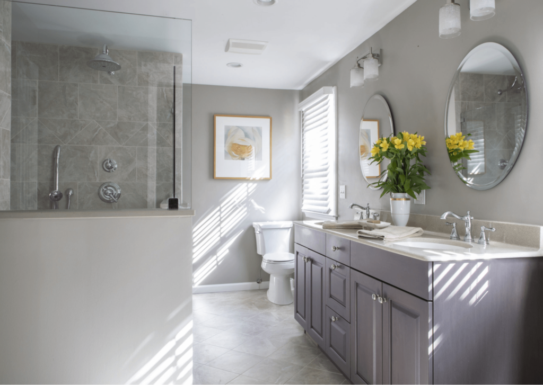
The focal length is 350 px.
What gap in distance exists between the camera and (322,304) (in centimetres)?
238

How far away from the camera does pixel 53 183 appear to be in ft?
5.79

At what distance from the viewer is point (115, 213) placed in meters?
1.73

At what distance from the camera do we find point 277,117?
167 inches

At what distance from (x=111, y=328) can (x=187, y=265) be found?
456 millimetres

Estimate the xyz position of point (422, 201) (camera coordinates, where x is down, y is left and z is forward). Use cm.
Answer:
(6, -93, 218)

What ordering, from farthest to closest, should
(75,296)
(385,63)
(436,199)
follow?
(385,63) > (436,199) > (75,296)

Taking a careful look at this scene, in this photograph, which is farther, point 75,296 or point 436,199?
point 436,199

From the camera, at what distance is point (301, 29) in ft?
8.72

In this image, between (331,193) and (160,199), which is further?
(331,193)

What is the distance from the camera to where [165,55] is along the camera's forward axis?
1947 mm

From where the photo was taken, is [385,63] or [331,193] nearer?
[385,63]

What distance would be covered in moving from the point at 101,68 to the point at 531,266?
2186 millimetres

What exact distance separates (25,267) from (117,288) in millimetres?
415

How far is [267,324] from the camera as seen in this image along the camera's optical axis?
3076mm

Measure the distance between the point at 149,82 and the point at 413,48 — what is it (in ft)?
5.35

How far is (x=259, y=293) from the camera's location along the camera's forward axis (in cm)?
404

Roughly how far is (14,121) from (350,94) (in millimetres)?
2420

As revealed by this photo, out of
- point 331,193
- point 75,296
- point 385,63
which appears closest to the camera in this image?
point 75,296

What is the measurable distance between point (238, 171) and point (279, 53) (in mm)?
1460

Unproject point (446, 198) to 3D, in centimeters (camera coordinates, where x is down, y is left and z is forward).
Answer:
(3, -99, 199)

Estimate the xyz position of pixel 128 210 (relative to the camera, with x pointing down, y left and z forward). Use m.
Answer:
(0.09, 0.71, 1.77)

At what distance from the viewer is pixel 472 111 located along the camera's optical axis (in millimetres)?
1786
